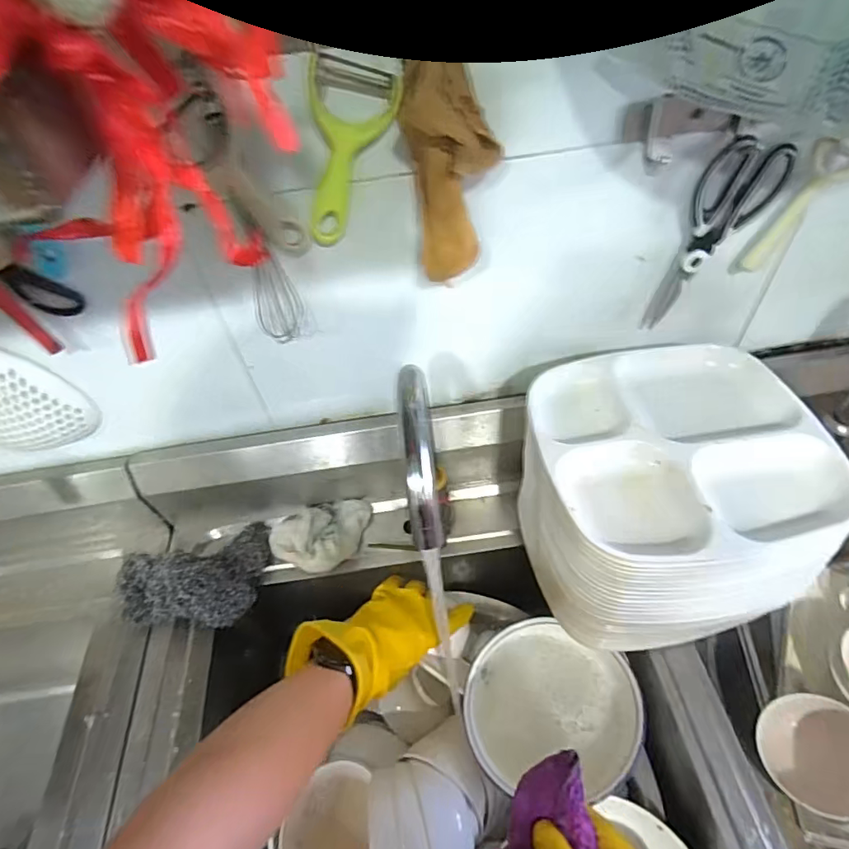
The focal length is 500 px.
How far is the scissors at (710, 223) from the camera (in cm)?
49.5
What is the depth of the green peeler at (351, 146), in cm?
40.3
